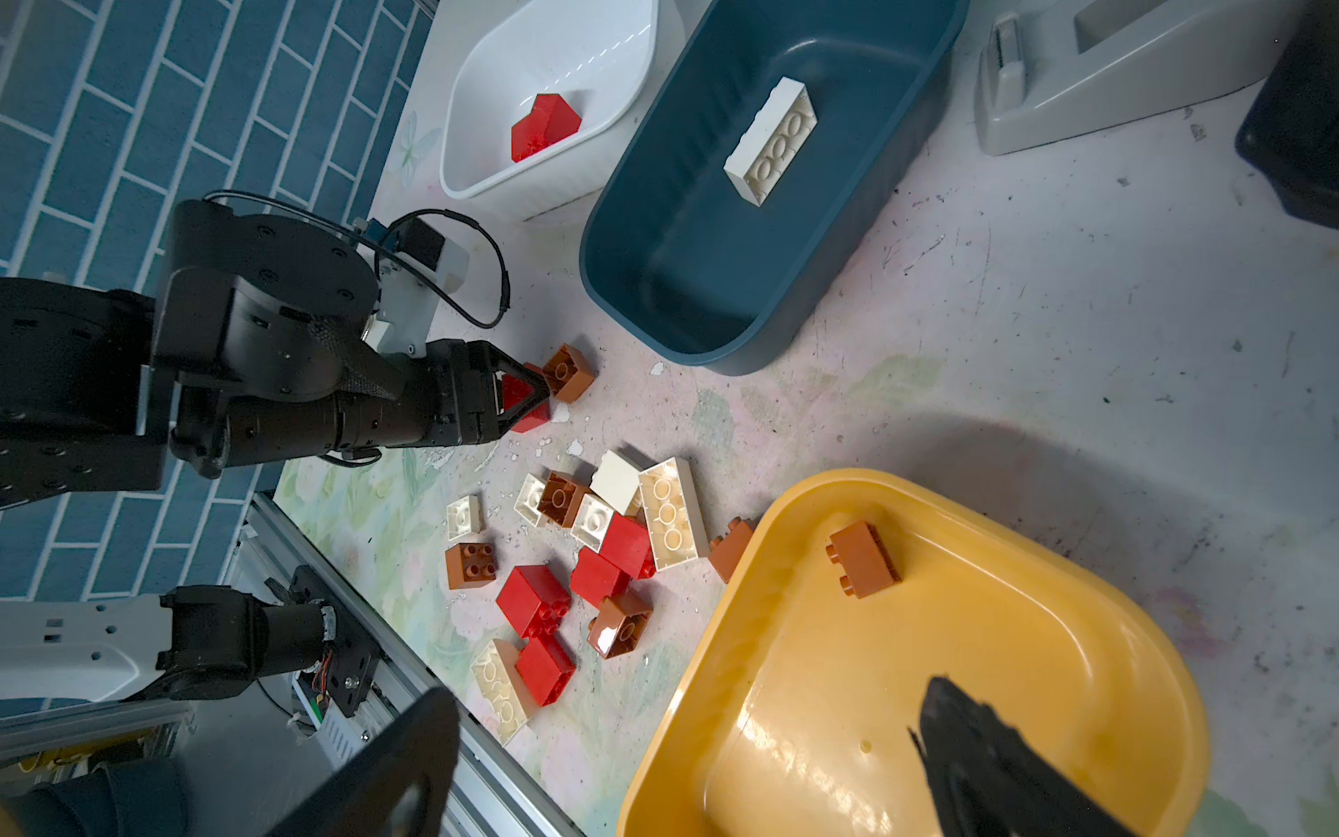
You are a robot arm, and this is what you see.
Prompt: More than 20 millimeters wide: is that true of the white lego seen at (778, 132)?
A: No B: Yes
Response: B: Yes

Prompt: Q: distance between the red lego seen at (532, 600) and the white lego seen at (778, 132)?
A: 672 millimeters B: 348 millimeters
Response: B: 348 millimeters

